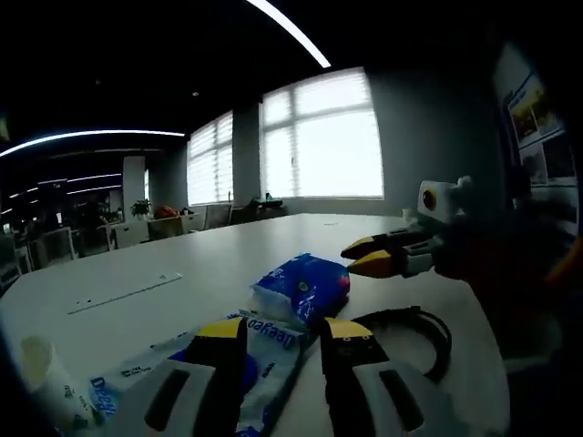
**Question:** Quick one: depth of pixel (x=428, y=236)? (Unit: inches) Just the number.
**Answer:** 8.1

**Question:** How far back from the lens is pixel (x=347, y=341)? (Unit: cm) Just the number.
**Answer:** 7.4

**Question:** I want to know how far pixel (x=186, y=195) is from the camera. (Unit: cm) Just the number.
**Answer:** 425.1

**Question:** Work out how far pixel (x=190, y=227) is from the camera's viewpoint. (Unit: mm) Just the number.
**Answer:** 2872

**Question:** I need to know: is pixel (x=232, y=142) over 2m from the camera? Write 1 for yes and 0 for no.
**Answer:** 1

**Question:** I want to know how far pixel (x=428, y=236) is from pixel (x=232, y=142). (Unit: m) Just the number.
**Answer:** 3.729

